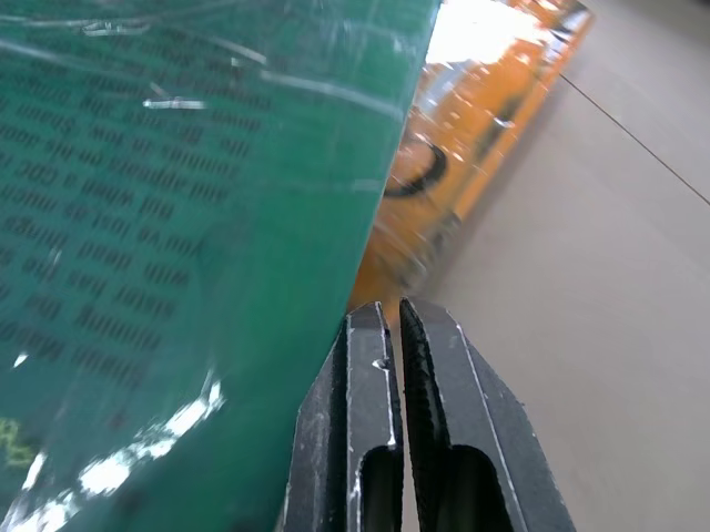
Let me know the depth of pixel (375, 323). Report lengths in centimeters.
8.0 cm

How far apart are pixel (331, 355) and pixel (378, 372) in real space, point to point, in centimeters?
1.0 cm

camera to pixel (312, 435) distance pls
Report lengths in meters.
0.063 m

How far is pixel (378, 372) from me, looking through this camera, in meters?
0.070 m

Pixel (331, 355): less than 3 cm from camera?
nope

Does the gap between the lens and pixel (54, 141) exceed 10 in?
nope

